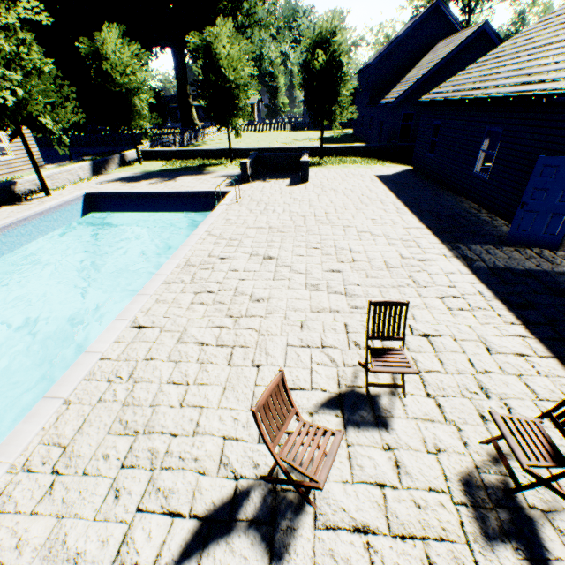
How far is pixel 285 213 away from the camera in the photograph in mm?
10516

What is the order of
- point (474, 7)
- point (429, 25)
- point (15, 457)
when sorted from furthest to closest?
point (474, 7), point (429, 25), point (15, 457)

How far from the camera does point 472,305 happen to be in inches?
213

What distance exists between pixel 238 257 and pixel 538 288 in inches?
264

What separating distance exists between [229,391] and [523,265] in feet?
23.9

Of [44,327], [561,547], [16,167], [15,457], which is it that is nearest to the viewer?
[561,547]

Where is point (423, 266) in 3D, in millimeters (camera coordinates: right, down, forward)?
(3382, -392, 6785)

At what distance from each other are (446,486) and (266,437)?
77.0 inches

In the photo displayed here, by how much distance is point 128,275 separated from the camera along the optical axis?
1138cm

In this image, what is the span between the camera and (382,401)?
373 cm

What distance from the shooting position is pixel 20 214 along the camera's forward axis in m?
11.2

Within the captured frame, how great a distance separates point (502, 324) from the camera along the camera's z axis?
4934 millimetres

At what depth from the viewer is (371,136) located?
93.0ft

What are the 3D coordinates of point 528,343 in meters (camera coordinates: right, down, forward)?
(3.94, 0.98, 4.53)

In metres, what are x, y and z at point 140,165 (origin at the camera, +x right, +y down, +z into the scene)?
(-10.53, -8.70, 21.00)

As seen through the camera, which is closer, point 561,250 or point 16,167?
point 561,250

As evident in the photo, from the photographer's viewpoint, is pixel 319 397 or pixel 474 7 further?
pixel 474 7

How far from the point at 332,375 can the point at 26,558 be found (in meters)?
3.57

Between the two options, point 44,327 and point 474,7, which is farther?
point 474,7

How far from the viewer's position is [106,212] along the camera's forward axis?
14.6m

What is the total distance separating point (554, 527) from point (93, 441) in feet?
15.8

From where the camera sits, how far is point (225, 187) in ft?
46.7

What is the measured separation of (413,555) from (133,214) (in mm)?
16121
